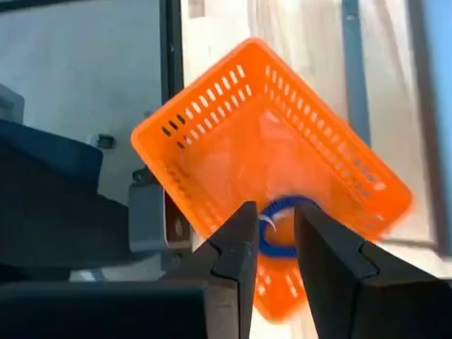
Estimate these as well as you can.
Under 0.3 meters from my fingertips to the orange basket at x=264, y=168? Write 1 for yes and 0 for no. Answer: 1
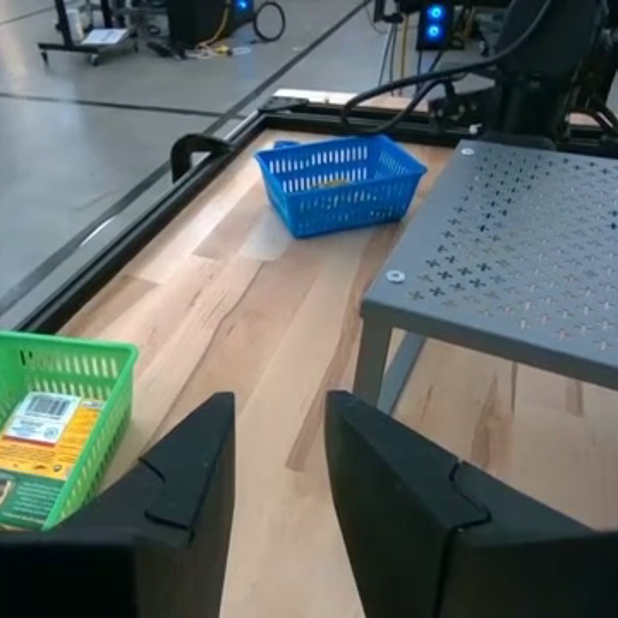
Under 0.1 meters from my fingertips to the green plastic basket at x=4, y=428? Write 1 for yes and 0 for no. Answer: 0
